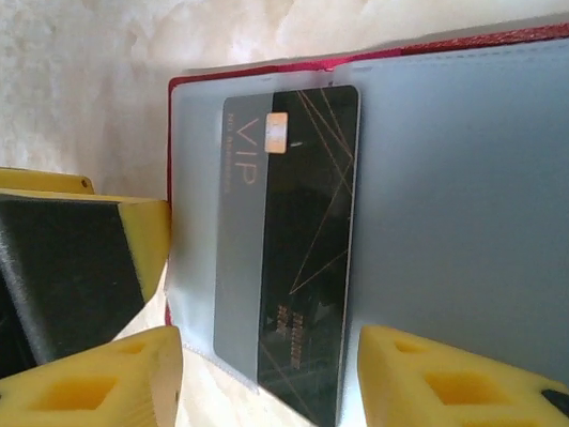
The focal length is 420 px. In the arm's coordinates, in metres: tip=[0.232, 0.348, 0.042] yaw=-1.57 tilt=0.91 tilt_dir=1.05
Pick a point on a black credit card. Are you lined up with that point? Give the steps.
Black credit card: at (295, 248)
Going straight down, the gripper lands at: (328, 324)
Offset right in the image ≈ -0.011 m
Offset up in the image ≈ 0.018 m
Image right, in the arm's axes = (cos(yaw), sin(yaw)) = (cos(-1.57), sin(-1.57)) = (0.001, -1.000)
Image up, in the arm's axes = (-sin(yaw), cos(yaw)) = (1.000, 0.001)
Move = offset right * image right + offset up * image up = -0.011 * (0.001, -1.000) + 0.018 * (1.000, 0.001) = (0.018, 0.011) m
Goal = tip + move = (0.232, 0.348) + (0.018, 0.011) = (0.250, 0.359) m
Length of the move = sqrt(0.018^2 + 0.011^2) = 0.021 m
Lined up (within 0.02 m)? 0.021 >= 0.02, so no
